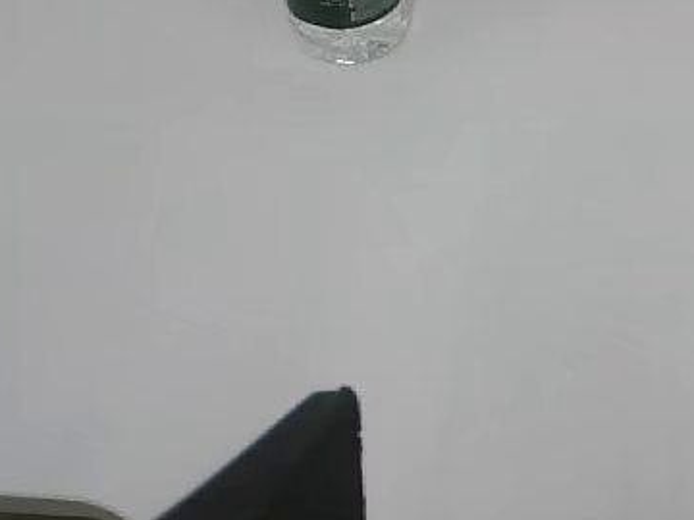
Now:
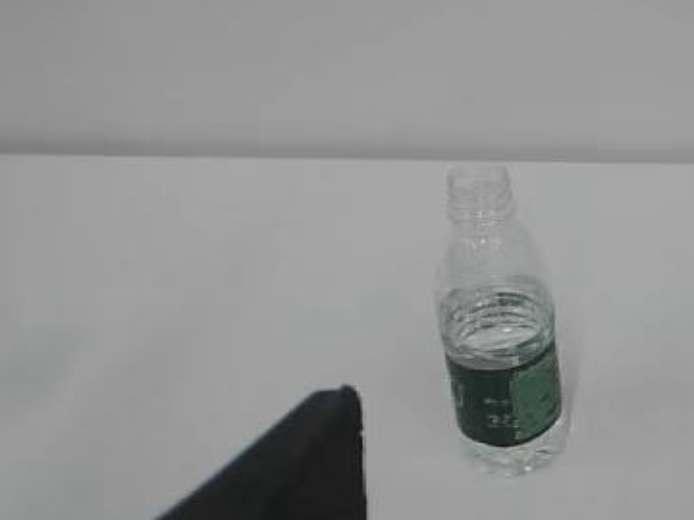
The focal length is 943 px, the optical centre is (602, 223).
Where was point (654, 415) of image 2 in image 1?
[501, 12]
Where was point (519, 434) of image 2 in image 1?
[355, 15]
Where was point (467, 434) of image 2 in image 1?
[296, 14]
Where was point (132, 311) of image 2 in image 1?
out of view
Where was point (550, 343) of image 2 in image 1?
out of view
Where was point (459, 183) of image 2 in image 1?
out of view
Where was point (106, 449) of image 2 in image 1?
out of view
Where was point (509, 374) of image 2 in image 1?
out of view
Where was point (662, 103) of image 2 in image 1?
out of view
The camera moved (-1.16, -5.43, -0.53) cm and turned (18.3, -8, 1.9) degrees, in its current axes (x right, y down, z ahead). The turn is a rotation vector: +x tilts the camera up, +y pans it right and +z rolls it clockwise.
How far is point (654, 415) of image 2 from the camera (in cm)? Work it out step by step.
Same point in image 1: (501, 12)
Lens distortion: small
Without the rotation = (501, 12) rotated by (-18.3, 8, -1.9) degrees = (633, 319)
Disparity in y = 319 - 415 = -96 px
Pixels from centre = 319 - 223 = 96 px
Depth = (focal length · move down - pixels from centre · move ahead) / disparity = (943 · (-5.43) - 96 · (-0.53)) / (-96) = (-5120.49 - (-50.88)) / (-96) = -5069.61 / (-96) = 52.8 cm
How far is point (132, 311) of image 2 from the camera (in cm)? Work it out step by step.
Same point in image 1: out of view, so can't triangulate
Estimated depth ≈ 62.7 cm
